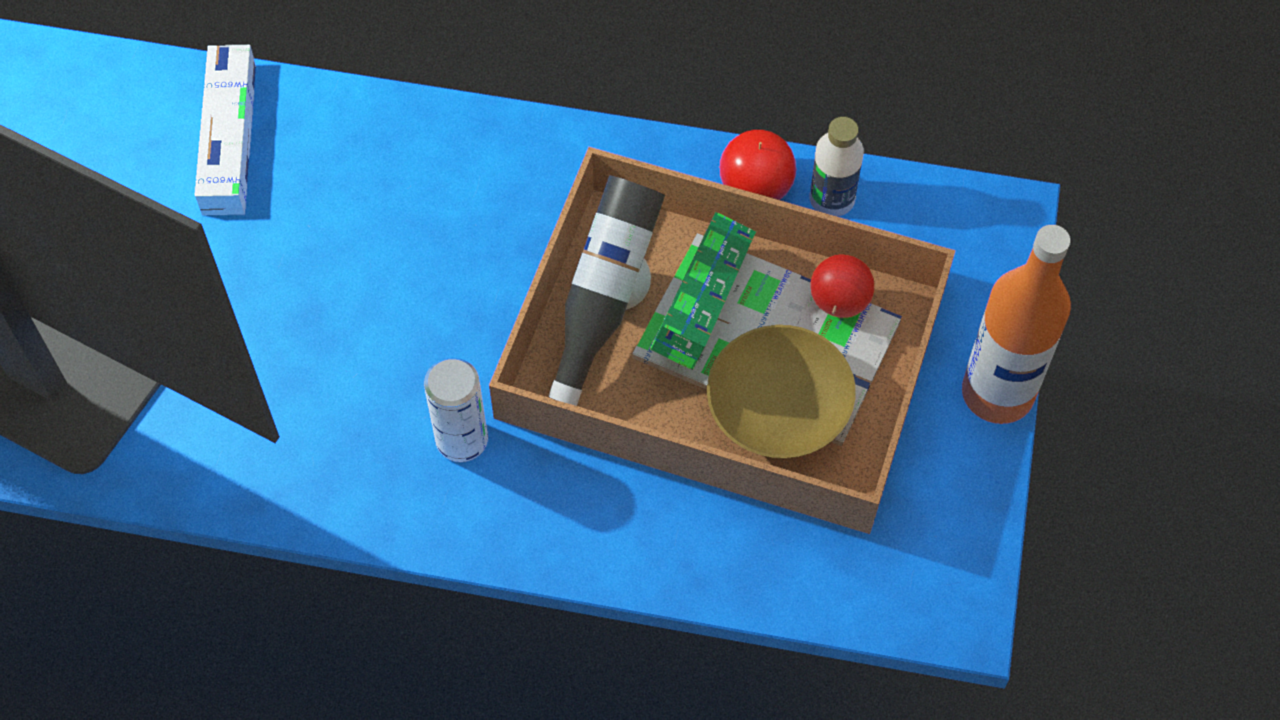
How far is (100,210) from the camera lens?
1.581 meters

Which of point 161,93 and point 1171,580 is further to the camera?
point 1171,580

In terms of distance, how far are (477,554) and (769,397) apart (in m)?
0.337

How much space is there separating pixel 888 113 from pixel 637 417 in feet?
3.651

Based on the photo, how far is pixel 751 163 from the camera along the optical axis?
6.835 feet

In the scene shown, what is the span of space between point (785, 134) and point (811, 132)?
0.039m

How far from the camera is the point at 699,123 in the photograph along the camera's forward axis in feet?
9.730

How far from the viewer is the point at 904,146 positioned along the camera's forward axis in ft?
9.670

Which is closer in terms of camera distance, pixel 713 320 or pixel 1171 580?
pixel 713 320

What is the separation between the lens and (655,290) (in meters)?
2.091

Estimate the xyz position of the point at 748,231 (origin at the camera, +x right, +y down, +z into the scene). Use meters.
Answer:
(0.114, -0.135, 2.066)

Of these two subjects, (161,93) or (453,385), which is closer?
(453,385)

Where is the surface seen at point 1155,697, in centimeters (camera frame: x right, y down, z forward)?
(66.6, 43.6, 255.0)

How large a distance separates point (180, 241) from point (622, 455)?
595mm

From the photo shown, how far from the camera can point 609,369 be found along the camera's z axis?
2.047m

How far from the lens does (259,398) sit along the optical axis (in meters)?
1.769

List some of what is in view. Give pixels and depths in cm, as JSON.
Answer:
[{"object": "bowl", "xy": [781, 391], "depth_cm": 201.7}, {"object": "box", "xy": [225, 130], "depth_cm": 214.0}]

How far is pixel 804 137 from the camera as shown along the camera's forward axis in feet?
9.693
